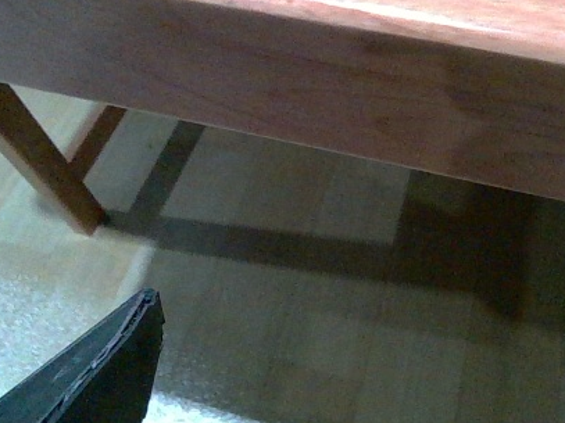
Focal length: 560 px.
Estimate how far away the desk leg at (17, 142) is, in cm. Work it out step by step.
Real span ≈ 5.1 cm
Endpoints: (4, 154), (37, 124)
Span in the image = √((37 - 4)² + (154 - 124)²) = 45 px
Depth = focal length × real span / span in the image = 560 × 5.1 / 45 = 63.5 cm
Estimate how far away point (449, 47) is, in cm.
10.4
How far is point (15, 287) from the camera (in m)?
0.790
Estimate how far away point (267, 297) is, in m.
0.792
